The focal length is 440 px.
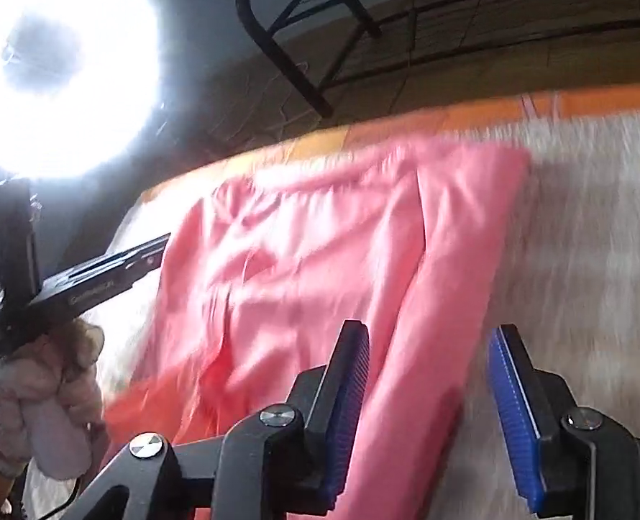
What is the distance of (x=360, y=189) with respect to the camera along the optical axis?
0.757ft

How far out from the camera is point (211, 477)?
0.233ft

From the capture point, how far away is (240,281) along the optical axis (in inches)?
10.04

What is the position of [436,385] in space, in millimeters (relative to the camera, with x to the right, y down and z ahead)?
(38, 43, 142)

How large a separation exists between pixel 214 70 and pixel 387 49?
1.101 metres

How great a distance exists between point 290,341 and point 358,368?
10.3cm

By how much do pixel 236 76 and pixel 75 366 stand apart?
1.537 meters

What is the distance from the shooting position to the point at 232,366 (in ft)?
0.719

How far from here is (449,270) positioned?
6.22 inches

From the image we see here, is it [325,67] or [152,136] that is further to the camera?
[325,67]

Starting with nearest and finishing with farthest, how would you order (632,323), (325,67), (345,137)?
(632,323), (345,137), (325,67)

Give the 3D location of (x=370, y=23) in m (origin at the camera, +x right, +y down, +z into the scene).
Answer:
(0.109, -0.607, 1.020)

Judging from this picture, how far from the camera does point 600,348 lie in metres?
0.115

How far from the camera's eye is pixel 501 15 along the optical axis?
0.749 metres

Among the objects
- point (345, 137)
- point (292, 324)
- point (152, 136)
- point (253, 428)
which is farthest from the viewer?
point (152, 136)

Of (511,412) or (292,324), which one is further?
(292,324)

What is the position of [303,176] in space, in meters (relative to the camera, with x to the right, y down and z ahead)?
(-0.011, -0.053, 0.279)

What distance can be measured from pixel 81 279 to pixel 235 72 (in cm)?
159.6

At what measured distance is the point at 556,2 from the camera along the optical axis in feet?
2.175

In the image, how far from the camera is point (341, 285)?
0.659 feet

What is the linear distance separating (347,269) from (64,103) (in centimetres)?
39.0

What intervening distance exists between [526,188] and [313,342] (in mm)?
113

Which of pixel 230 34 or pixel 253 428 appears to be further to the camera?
pixel 230 34
